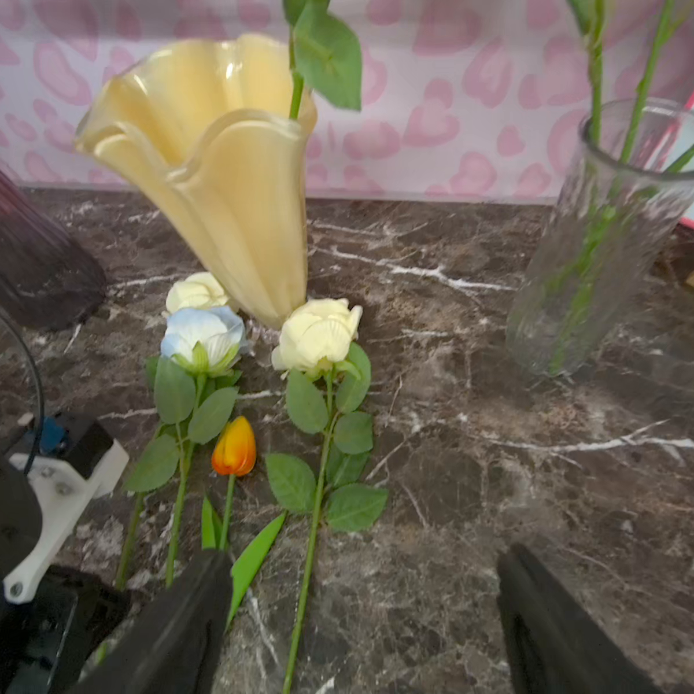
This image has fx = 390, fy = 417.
To move the cream-yellow vase farther from the frame's centre, would a right or left pan of the camera help?
right
To help a person at the camera spot the white rose at x=321, y=326, should I tell them it's right or left of the cream-yellow vase?
right
To shrink the gap between the bluish-white rose at x=205, y=336 and the white rose at x=321, y=326, which way in the picture should the bluish-white rose at x=205, y=336 be slid, left or right?
right
